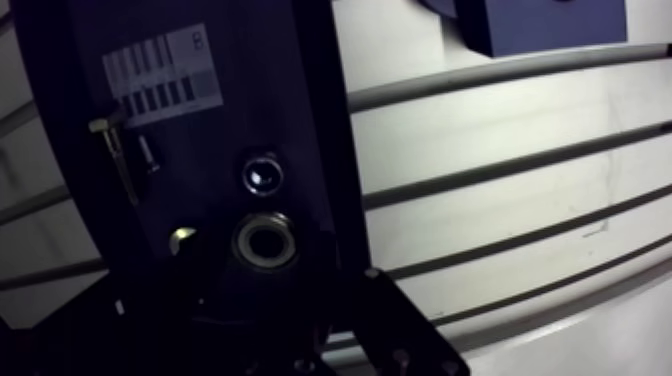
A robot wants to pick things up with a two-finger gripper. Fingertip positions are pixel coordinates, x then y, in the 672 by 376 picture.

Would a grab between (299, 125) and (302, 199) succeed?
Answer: No

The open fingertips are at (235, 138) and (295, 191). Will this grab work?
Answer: Yes

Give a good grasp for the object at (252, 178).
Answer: [[221, 153], [309, 179]]

